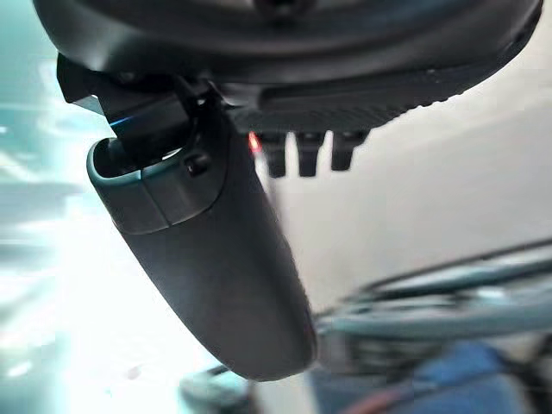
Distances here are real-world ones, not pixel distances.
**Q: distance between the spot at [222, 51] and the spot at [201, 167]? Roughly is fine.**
Best guess: 21 millimeters.

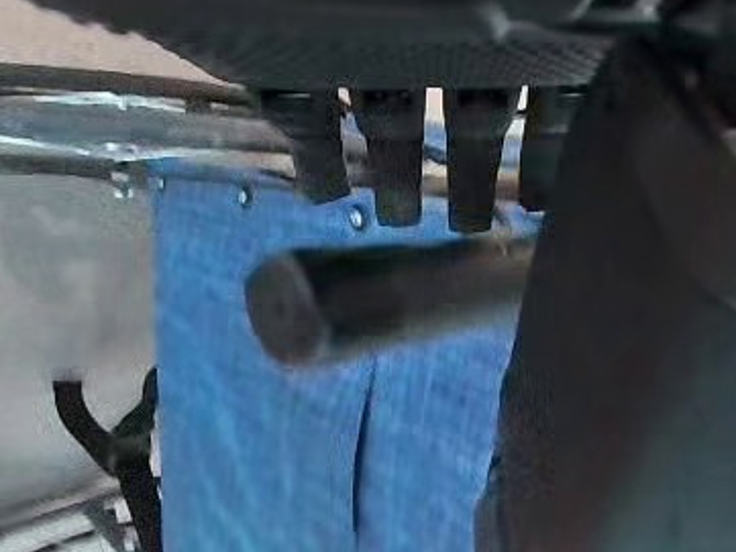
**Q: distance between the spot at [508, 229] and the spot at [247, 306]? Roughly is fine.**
Best guess: 81 millimeters.

